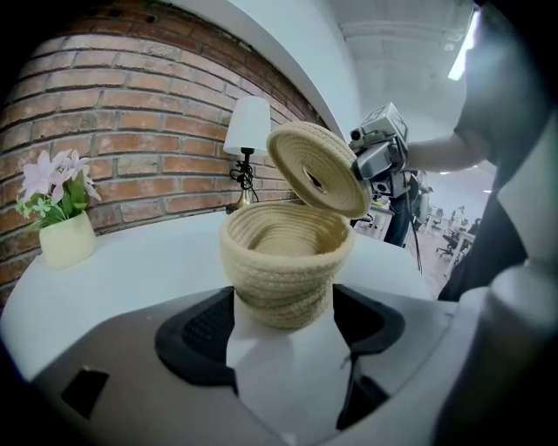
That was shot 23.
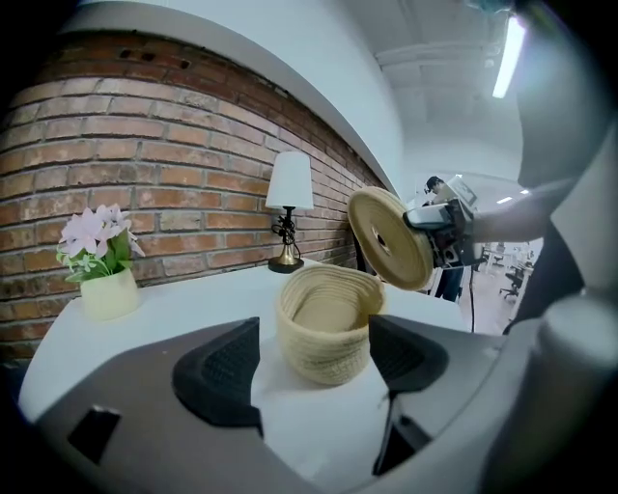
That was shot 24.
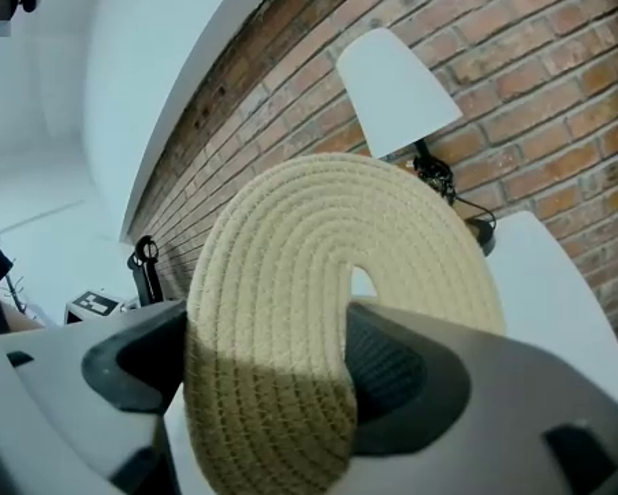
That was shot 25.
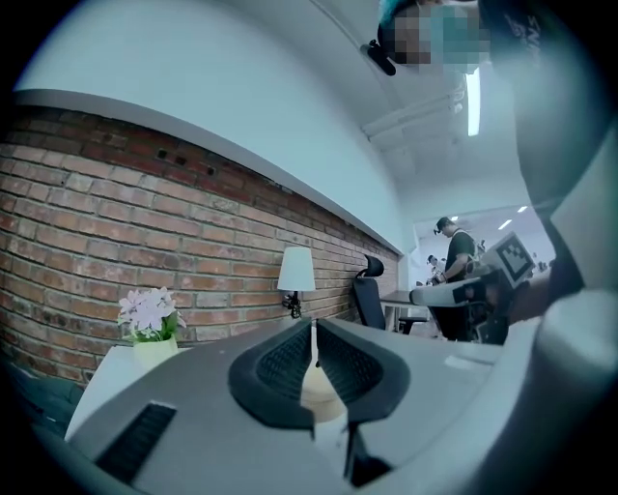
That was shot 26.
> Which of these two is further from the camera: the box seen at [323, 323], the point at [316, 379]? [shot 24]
box seen at [323, 323]
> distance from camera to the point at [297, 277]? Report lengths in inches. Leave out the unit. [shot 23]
3.0
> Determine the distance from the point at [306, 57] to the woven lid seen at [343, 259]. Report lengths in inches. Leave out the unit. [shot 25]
20.2
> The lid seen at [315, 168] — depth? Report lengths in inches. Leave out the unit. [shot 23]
7.9
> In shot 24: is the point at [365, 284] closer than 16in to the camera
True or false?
true
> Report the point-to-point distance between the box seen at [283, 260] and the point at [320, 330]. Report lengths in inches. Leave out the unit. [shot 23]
4.2
